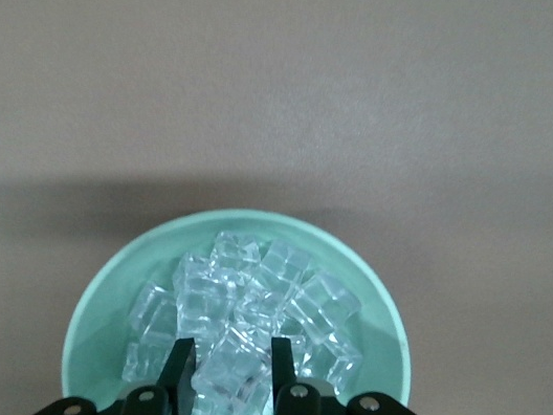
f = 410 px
(1) camera to the surface at column 425, row 270 longer than camera to the surface at column 312, row 249?
A) Yes
B) No
Solution: A
(2) How far is the surface at column 425, row 270 to the surface at column 312, row 249?
A) 29 mm
B) 45 mm
C) 71 mm
Solution: C
(3) What's the distance from my viewpoint to the surface at column 115, row 149?
A) 67 mm
B) 136 mm
C) 193 mm
D) 95 mm
Solution: C
(4) Measure how far the surface at column 145, row 149 and the surface at column 219, row 81 are from each other.
A) 49 mm
B) 33 mm
C) 71 mm
Solution: A
(5) Camera-to-surface at column 501, row 314 range?
A) 97 mm
B) 212 mm
C) 44 mm
Solution: B
(6) What's the depth to the surface at column 145, row 149?
A) 194 mm
B) 371 mm
Solution: A
(7) Estimate depth: the surface at column 280, row 3.
A) 290 mm
B) 126 mm
C) 440 mm
D) 191 mm
Solution: D
(8) How far is the surface at column 219, row 81 from where the picture was taken?
A) 686 mm
B) 193 mm
C) 364 mm
D) 102 mm
Solution: B
